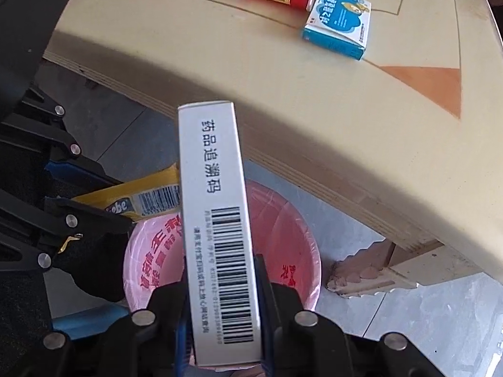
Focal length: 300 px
The box located at [213, 197] less wide than 3 centimetres? Yes or no?
Answer: Yes.
